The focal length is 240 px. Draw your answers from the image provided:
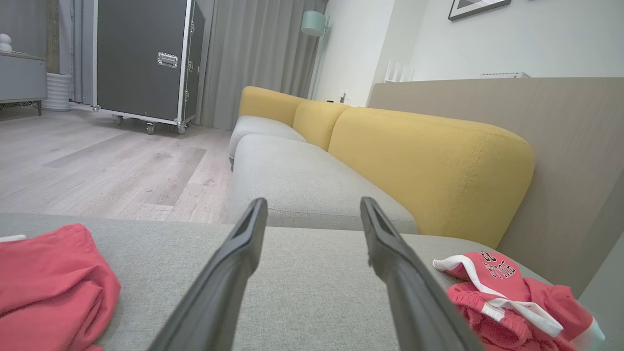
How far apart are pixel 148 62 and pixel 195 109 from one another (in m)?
0.932

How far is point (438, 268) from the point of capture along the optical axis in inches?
15.72

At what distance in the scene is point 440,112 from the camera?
120.8cm

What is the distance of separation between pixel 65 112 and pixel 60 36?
3.077 feet

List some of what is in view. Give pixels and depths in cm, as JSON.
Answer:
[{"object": "closed black wheeled case", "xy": [142, 58], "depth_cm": 195.9}]

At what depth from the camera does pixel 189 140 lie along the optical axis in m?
2.347

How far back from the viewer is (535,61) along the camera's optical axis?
105.4 cm

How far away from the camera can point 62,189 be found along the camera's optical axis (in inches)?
39.89

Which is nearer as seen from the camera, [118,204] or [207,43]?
[118,204]

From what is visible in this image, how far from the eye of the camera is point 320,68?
10.299 ft

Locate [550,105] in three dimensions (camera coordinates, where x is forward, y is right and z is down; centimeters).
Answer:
(76.3, 79.7, -27.2)

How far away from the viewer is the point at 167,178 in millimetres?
1387

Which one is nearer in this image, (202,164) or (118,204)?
(118,204)

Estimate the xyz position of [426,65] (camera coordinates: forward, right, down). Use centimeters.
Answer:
(170.5, 83.0, -87.9)

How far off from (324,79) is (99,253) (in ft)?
9.875

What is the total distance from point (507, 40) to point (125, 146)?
2.487 m

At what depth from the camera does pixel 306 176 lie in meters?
0.810

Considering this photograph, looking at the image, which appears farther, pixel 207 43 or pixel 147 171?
pixel 207 43
